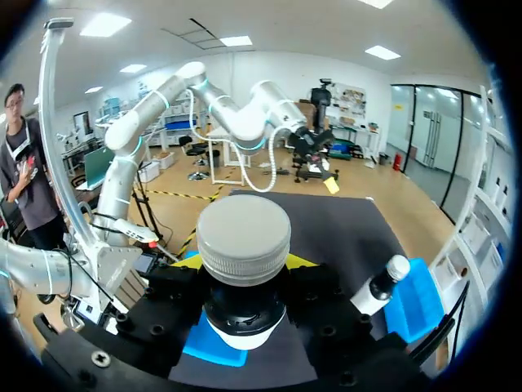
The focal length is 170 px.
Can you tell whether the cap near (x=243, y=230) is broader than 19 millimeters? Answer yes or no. Yes
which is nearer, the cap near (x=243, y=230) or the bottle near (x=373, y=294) The cap
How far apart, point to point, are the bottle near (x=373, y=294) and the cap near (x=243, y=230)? Approx. 297 millimeters
